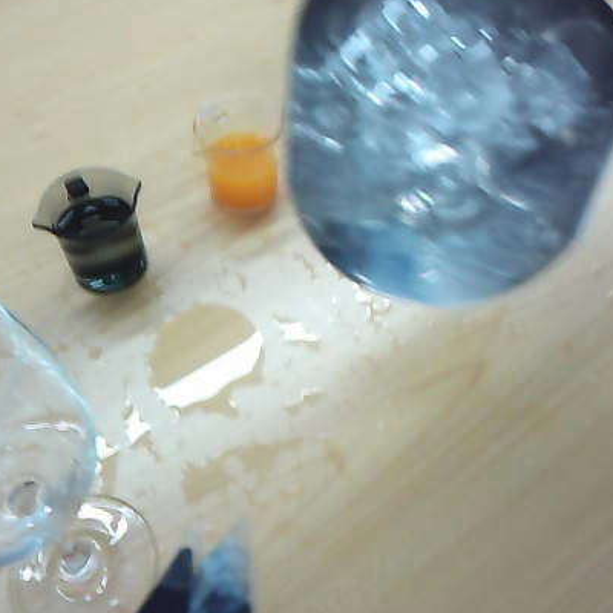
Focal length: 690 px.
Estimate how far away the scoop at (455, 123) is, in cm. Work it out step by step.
True size ≈ 10.8 cm
Endpoints: (292, 68), (601, 172)
Size in pixels = sqrt((601 - 292)^2 + (172 - 68)^2) = 326 px
Distance from the camera = focal length * true size / size in pixels = 690 * 10.8 / 326 = 22.9 cm
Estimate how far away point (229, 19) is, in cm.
63.0
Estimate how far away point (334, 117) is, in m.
0.234
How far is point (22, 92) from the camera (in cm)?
57.9
